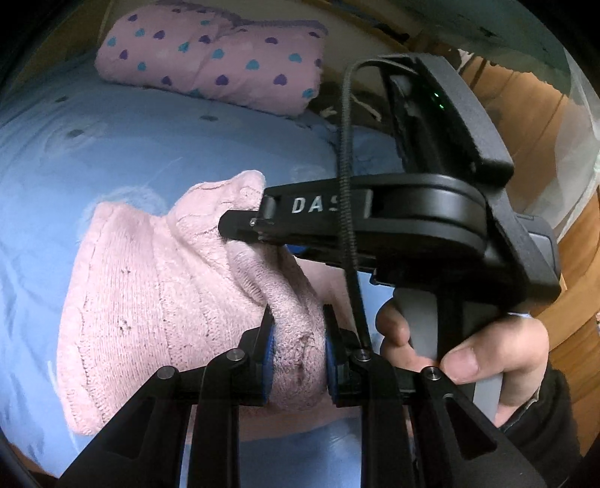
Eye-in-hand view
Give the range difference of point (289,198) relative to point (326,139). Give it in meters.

-0.662 meters, approximately.

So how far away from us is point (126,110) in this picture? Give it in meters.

Estimated at 0.387 meters.

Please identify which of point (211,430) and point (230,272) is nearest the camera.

The closer one is point (211,430).

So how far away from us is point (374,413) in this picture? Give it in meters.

The camera is 0.050 meters from point (374,413).

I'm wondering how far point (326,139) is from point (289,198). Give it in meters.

Roughly 0.769 meters.

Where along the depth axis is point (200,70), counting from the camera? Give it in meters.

It's roughly 0.521 meters from the lens.

